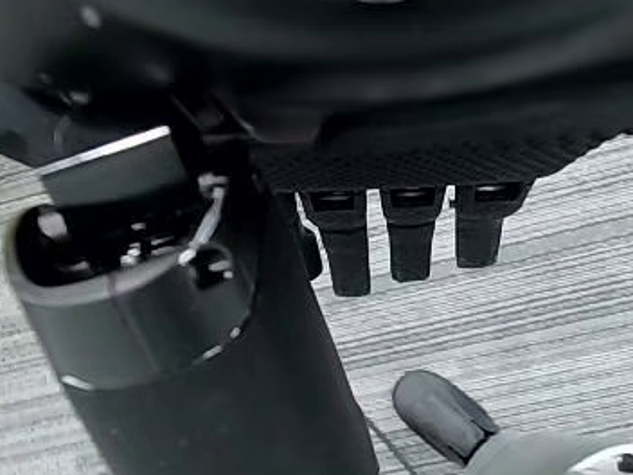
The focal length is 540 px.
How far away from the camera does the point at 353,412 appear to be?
0.261 ft

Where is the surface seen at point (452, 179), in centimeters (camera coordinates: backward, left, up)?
(-7.3, -1.8, 0.8)

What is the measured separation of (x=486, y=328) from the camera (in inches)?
22.98

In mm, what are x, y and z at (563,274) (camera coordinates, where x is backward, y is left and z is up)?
(-584, -271, -40)

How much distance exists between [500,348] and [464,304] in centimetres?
6.2

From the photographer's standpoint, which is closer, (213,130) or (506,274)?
(213,130)

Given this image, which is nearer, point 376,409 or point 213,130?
point 213,130

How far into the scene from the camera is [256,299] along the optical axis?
62 mm

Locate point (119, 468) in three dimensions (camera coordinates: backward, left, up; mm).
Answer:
(-66, 25, -29)

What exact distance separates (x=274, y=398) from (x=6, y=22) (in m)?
0.045

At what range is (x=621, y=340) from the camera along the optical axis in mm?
562

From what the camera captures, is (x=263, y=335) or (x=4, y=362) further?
(x=4, y=362)

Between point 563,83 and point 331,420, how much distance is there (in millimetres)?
49

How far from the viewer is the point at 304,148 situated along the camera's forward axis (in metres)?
0.064

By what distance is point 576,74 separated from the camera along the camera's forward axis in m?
0.056

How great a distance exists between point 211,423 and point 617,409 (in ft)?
2.011

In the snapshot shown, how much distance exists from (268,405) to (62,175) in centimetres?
3.3

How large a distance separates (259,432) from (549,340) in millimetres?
577

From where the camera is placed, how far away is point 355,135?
0.063 metres

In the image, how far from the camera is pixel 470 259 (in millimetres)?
147

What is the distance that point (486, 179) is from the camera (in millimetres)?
74
